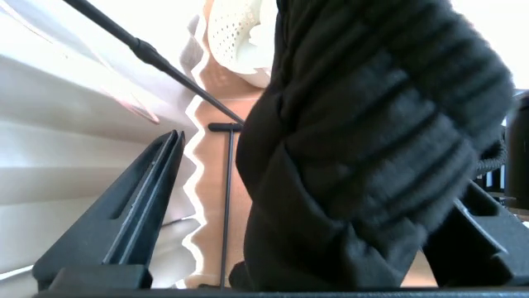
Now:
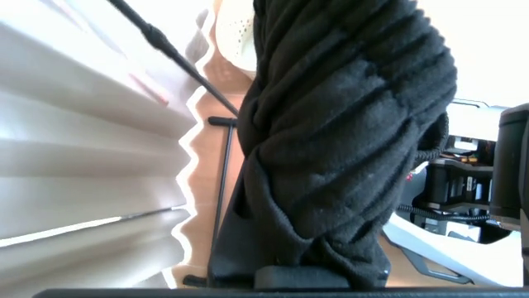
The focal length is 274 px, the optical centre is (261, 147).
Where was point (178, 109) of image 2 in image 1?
[178, 118]
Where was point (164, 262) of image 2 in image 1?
[177, 274]
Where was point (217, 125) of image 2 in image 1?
[218, 131]
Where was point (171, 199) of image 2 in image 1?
[180, 209]
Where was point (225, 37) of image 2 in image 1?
[218, 42]
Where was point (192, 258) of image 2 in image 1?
[204, 267]
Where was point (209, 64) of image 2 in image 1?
[205, 70]
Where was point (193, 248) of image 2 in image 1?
[205, 257]
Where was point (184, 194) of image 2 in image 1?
[193, 203]
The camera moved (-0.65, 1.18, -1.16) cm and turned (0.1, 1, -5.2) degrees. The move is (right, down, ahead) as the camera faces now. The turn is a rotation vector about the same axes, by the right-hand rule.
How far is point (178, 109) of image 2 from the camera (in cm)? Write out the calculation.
Match in image 1: (178, 118)
Lens distortion: small
Corrected for the turn = (178, 118) rotated by (-0.1, -1, 5.2) degrees = (176, 111)
Parallax in x = 176 − 178 = -2 px, too small to triangulate
Estimated depth ≈ 120.0 cm
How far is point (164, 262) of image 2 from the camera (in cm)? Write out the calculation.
Match in image 1: (177, 274)
Lens distortion: small
Corrected for the turn = (177, 274) rotated by (-0.1, -1, 5.2) degrees = (160, 267)
Parallax in y = 267 − 262 = 5 px, too small to triangulate
Estimated depth ≈ 113.4 cm
